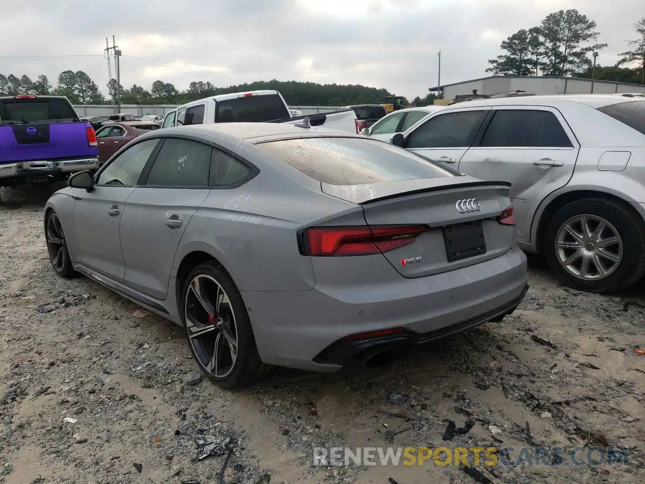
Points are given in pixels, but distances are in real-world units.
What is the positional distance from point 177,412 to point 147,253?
115 centimetres

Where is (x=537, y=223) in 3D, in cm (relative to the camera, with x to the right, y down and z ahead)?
(198, -17, 469)

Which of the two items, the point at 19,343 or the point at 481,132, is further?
the point at 481,132

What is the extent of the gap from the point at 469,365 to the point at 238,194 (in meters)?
1.79

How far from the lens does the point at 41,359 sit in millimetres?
3553

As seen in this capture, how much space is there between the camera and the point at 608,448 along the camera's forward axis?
7.95 feet

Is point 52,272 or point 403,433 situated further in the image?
point 52,272

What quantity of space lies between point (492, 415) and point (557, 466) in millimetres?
439

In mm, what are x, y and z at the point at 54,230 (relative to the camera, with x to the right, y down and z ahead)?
(-2773, -115, 5266)

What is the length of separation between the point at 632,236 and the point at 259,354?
3.17m

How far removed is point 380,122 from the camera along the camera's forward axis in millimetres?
10109

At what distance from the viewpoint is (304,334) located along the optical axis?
2496 millimetres

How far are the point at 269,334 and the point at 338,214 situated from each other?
73cm

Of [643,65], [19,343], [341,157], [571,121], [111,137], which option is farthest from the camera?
[643,65]

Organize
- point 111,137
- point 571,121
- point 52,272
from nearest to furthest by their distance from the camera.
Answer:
point 571,121, point 52,272, point 111,137

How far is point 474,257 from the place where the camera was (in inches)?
110

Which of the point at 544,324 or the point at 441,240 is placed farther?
the point at 544,324

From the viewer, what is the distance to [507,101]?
5258 mm

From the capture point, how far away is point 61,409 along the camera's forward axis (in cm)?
294

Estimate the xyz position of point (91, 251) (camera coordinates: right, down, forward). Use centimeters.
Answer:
(-199, 8, 439)

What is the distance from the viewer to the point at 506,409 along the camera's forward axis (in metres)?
2.75

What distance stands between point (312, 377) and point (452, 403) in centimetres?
85

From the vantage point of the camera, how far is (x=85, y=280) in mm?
5207
